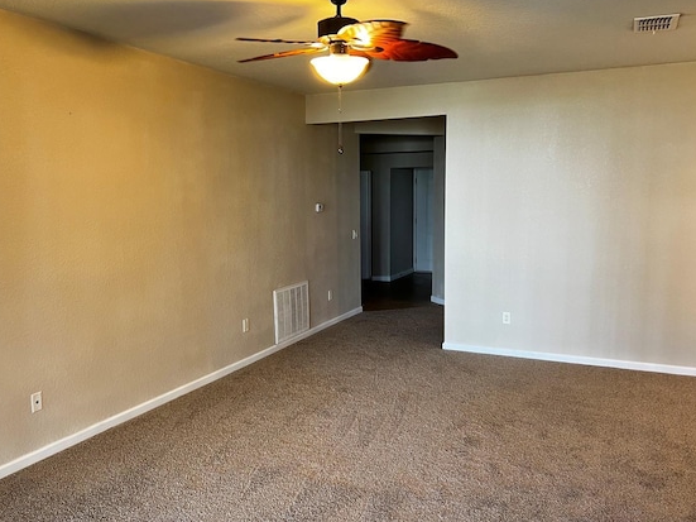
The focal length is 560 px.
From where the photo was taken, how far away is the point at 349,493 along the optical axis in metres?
2.82

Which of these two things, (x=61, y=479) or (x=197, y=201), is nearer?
(x=61, y=479)

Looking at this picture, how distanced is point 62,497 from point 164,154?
2287mm

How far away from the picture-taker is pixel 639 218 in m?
4.55

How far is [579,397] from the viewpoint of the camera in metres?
4.07

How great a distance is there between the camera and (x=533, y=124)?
484cm

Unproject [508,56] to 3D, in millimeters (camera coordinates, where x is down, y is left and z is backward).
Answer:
(-1486, -1165, -4022)

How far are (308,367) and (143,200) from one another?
6.56 feet

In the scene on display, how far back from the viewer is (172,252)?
162 inches

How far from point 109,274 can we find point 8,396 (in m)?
0.91

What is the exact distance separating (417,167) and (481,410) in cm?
610

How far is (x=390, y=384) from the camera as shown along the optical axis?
14.4 feet

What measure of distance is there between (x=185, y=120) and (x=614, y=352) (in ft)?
13.1

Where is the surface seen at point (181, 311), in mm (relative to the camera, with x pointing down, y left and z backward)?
(381, 1257, -4231)

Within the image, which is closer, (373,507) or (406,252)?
(373,507)

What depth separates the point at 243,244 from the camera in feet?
16.0

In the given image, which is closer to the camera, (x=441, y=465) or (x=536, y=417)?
(x=441, y=465)

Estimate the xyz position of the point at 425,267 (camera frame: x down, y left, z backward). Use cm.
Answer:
(12, -148, -1066)

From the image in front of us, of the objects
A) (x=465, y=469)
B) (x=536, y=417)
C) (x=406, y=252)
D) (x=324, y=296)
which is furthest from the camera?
(x=406, y=252)

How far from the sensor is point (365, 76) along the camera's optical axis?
4.68 meters

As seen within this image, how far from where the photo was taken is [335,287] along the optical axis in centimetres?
647

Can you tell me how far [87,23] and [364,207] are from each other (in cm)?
630

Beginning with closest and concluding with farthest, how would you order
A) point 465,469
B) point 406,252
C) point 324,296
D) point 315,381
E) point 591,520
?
point 591,520, point 465,469, point 315,381, point 324,296, point 406,252
